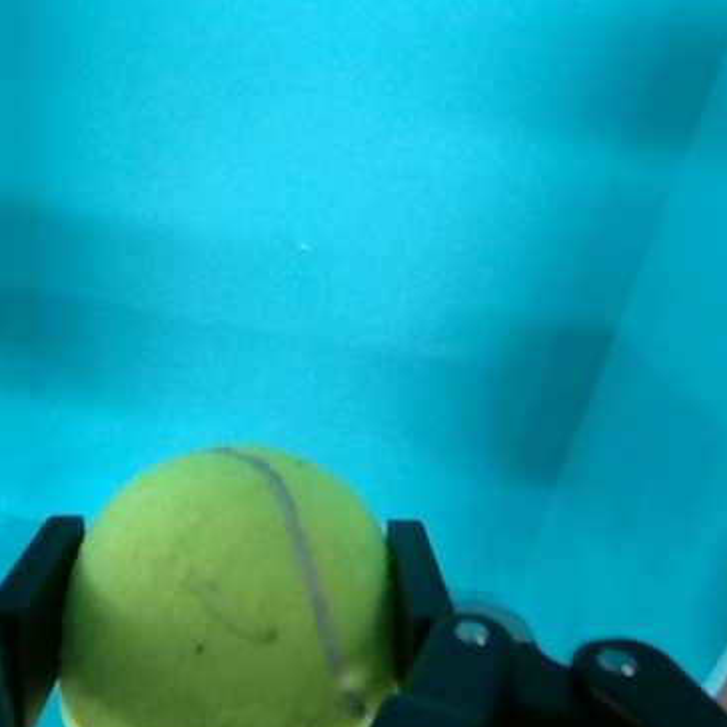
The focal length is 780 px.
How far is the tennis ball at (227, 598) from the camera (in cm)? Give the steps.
True size ≈ 5.6 cm
Edges: (66, 598), (390, 598)
Size in the image = 390 − 66 = 324 px
Depth = focal length × true size / size in the image = 780 × 5.6 / 324 = 13.5 cm
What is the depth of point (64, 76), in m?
0.232
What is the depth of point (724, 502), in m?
0.199
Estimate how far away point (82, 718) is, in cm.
12.4
